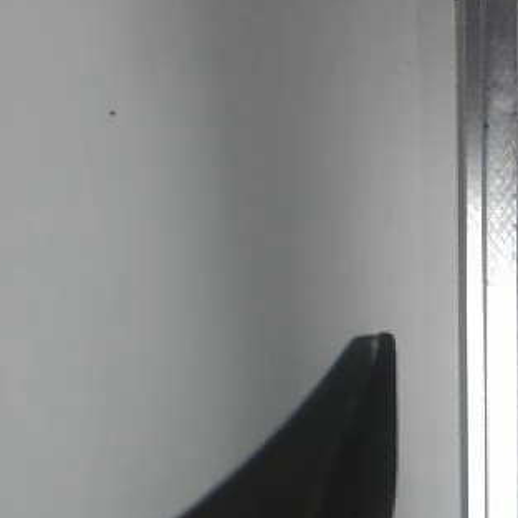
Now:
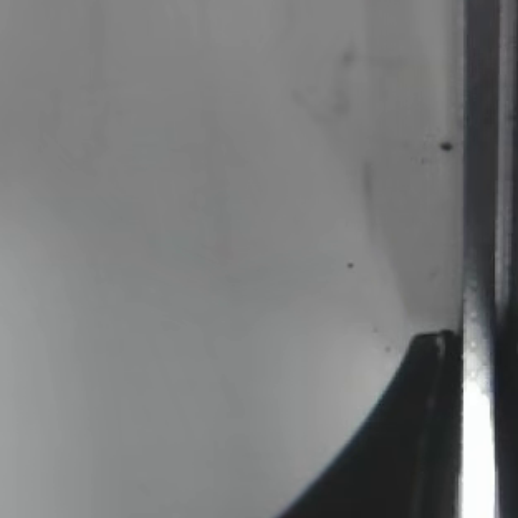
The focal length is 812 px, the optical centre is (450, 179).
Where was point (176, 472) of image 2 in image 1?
[314, 179]
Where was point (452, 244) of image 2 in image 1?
[457, 44]
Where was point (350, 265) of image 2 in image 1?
[408, 56]
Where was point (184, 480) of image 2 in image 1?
[318, 184]
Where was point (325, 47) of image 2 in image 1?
out of view
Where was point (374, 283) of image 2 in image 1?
[419, 66]
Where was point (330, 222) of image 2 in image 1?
[399, 33]
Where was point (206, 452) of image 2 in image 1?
[331, 166]
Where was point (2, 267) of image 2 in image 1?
[241, 61]
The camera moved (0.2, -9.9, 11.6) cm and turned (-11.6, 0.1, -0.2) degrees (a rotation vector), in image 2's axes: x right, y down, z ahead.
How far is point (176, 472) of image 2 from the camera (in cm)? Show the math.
Same point in image 1: (314, 179)
Lens distortion: small
Corrected for the turn = (314, 179) rotated by (11.6, -0.1, 0.2) degrees = (310, 12)
Parallax in y = 12 - 472 = -460 px
Pixels from centre = 12 - 179 = -167 px
Depth = (focal length · move down - pixels from centre · move ahead) / parallax = (812 · (-9.9) - (-167) · 11.6) / (-460) = (-8038.8 - (-1937.2)) / (-460) = -6101.6 / (-460) = 13.3 cm
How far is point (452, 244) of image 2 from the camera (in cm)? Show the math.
Same point in image 1: (457, 44)
Lens distortion: small
Corrected for the turn = (457, 44) rotated by (11.6, -0.1, 0.2) degrees = (457, -133)
Parallax in y = -133 - 244 = -377 px
Pixels from centre = -133 - 179 = -312 px
Depth = (focal length · move down - pixels from centre · move ahead) / parallax = (812 · (-9.9) - (-312) · 11.6) / (-377) = (-8038.8 - (-3619.2)) / (-377) = -4419.6 / (-377) = 11.7 cm
